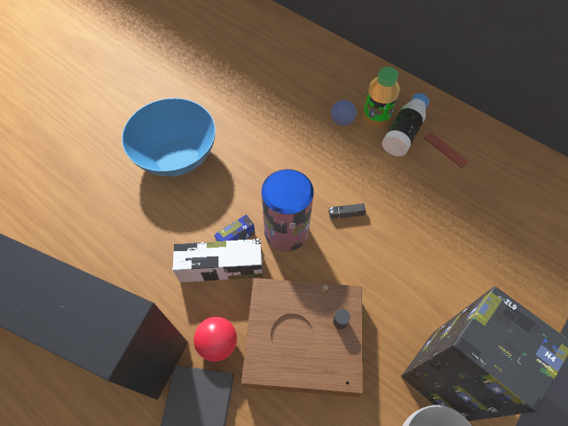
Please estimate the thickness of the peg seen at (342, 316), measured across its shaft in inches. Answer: 0.7
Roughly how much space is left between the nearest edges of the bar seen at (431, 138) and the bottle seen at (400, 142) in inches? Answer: 0.7
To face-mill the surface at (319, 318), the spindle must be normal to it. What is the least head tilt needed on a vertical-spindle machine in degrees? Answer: 0
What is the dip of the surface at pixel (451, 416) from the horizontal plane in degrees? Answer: 85
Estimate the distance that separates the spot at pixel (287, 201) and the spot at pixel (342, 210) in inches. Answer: 5.6
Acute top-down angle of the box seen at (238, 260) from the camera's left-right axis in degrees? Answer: 4
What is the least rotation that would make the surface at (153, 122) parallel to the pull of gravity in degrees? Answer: 31
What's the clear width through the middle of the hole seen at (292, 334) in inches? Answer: 2.1
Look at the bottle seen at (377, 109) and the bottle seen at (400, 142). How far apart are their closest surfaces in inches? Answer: 0.4
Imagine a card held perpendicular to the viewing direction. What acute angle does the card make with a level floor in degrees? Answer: 29
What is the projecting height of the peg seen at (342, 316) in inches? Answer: 0.9
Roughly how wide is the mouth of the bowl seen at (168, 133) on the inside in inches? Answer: 5.4
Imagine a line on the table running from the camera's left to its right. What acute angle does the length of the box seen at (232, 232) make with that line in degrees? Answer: 37
